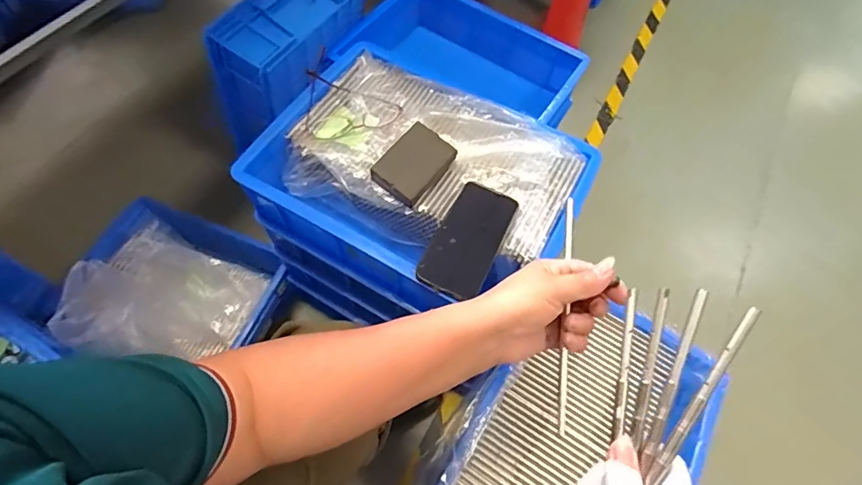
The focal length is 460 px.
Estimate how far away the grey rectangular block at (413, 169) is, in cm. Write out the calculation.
Opposite edges: (438, 135), (389, 194)
Physical size ≈ 10.1 cm
Size in the image = √((438 − 389)² + (194 − 135)²) = 77 px
Distance from the camera = focal length × physical size / size in the image = 460 × 10.1 / 77 = 60.3 cm
